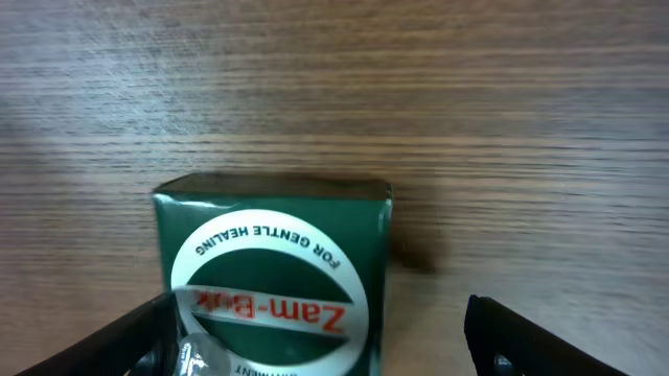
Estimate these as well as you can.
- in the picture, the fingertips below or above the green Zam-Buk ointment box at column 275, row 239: below
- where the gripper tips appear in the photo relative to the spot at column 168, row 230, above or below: below
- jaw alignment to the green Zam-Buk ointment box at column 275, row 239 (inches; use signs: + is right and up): [-1, +1]
